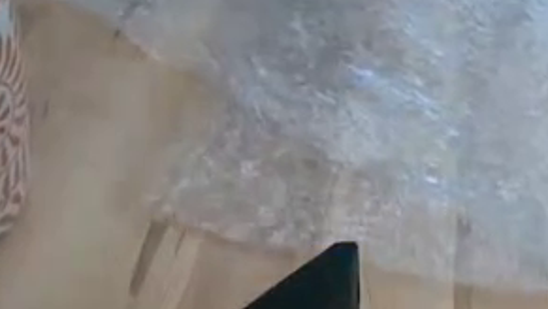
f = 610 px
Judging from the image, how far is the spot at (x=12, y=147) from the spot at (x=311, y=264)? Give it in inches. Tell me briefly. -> Straight line: 4.6 inches.
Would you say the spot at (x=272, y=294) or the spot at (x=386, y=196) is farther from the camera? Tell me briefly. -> The spot at (x=386, y=196) is the more distant one.
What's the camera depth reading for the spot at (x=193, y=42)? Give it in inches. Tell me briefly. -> I'd estimate 11.0 inches.
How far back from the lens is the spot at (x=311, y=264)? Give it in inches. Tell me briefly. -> It's about 3.7 inches away.
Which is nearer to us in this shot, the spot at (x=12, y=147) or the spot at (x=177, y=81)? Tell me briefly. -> The spot at (x=12, y=147), it seems.
